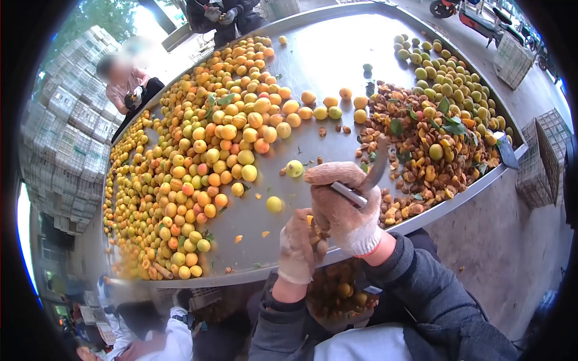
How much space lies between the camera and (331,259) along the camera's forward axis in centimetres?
33.5

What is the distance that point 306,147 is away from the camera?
48.7 centimetres

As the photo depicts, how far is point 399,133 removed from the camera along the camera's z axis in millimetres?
419

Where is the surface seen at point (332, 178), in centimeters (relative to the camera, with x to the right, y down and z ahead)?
(3.2, -0.4, 16.6)

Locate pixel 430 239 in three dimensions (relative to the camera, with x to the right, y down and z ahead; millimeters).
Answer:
(291, 125, 316)

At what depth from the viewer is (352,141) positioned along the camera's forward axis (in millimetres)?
461

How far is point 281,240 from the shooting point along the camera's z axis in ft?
0.92

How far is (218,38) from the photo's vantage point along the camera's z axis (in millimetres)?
864

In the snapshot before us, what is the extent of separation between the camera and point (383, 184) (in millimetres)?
410

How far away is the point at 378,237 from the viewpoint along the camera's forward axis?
211mm

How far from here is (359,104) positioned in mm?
475

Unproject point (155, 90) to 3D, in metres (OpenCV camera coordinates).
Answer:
(-1.032, -0.665, 0.923)

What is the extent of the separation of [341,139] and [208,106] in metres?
0.47

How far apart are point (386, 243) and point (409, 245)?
48mm
